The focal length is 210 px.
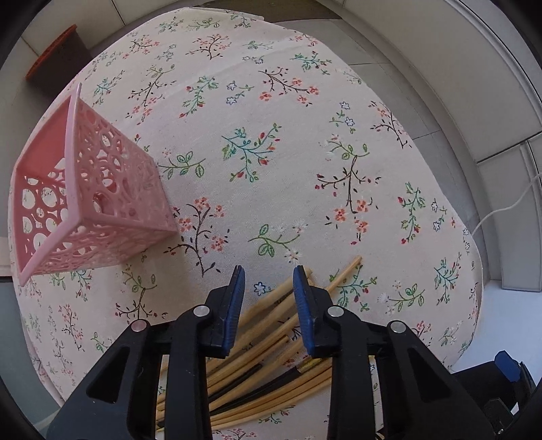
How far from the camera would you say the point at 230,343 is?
2.76 inches

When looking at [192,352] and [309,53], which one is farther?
[309,53]

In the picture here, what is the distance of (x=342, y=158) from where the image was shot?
0.158 meters

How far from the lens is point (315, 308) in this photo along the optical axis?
84 millimetres

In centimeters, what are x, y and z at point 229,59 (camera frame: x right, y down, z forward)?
(-4.3, -16.9, 16.6)

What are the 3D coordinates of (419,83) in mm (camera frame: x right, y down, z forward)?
(478, -444, 430)

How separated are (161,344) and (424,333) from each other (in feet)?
0.738

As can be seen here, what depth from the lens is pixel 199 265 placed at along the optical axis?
0.144 m

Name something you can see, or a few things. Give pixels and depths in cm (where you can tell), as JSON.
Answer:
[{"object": "floral tablecloth", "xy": [271, 152], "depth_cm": 15.5}, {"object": "pink perforated basket", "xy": [88, 200]}]

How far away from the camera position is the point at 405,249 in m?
0.153

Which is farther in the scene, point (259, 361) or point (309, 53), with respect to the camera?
point (309, 53)

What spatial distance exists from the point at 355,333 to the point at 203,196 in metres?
0.132

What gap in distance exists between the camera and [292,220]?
15.1 cm

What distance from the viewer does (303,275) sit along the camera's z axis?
0.111m

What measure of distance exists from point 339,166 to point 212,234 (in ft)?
0.365

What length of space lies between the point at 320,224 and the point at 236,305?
0.287 feet

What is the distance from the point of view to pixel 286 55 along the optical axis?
0.554 feet

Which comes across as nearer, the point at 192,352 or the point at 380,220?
the point at 192,352
